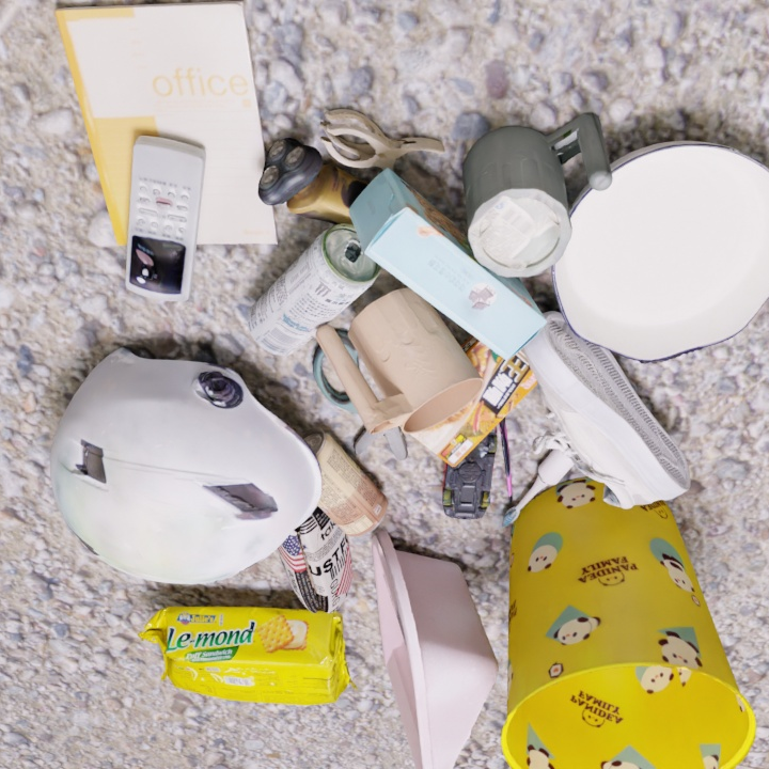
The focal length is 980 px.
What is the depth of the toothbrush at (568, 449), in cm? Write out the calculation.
Opposite edges: (545, 389), (632, 506)
Real size across the view ≈ 14.9 cm
Apparent size = √((632 − 545)² + (506 − 389)²) = 146 px
Depth = focal length × real size / apparent size = 980 × 14.9 / 146 = 100.0 cm
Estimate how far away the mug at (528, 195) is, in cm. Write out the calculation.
Opposite edges: (524, 126), (524, 278)
Real size across the view ≈ 11.9 cm
Apparent size = 278 − 126 = 152 px
Depth = focal length × real size / apparent size = 980 × 11.9 / 152 = 76.7 cm
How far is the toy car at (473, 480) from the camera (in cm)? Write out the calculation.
Opposite edges: (490, 434), (478, 518)
Real size across the view ≈ 8.6 cm
Apparent size = √((490 − 478)² + (518 − 434)²) = 85 px
Depth = focal length × real size / apparent size = 980 × 8.6 / 85 = 99.2 cm
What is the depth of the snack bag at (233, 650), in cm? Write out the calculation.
Opposite edges: (140, 636), (345, 647)
Real size across the view ≈ 24.4 cm
Apparent size = √((345 − 140)² + (647 − 636)²) = 205 px
Depth = focal length × real size / apparent size = 980 × 24.4 / 205 = 116.6 cm
